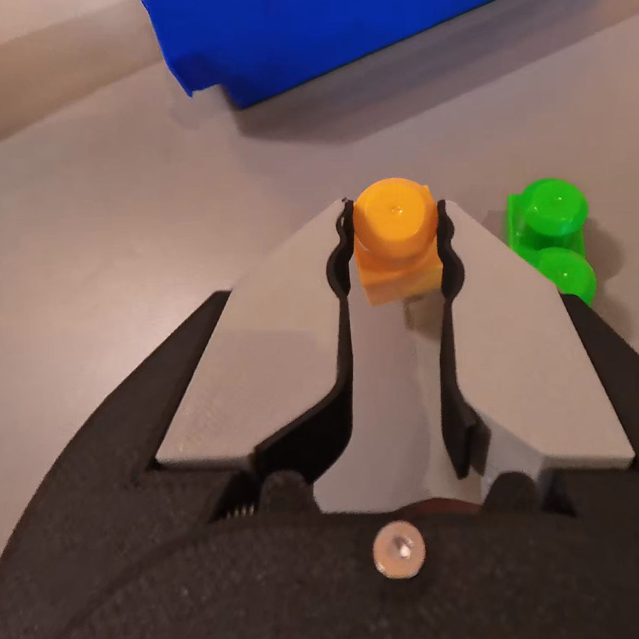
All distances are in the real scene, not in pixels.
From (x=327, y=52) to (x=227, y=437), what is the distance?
23.7cm

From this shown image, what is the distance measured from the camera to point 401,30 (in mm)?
238

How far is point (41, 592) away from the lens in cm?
6.2

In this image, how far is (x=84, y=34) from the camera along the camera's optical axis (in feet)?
1.05

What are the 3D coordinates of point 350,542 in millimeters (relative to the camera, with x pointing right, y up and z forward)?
(4, -24, 55)

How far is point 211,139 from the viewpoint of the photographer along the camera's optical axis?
0.854ft

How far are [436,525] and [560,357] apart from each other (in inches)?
1.54

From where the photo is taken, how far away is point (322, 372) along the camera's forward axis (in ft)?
0.26

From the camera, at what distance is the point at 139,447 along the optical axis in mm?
74

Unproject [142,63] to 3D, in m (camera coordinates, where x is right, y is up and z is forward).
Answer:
(-0.115, 0.174, 0.294)

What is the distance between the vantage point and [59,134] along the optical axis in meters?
0.29

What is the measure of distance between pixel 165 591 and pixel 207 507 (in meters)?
0.01

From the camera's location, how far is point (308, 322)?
0.09 m

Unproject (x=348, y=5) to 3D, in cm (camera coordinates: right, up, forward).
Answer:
(1.5, 16.9, 21.2)

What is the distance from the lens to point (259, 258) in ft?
0.75

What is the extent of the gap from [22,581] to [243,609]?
0.03 metres
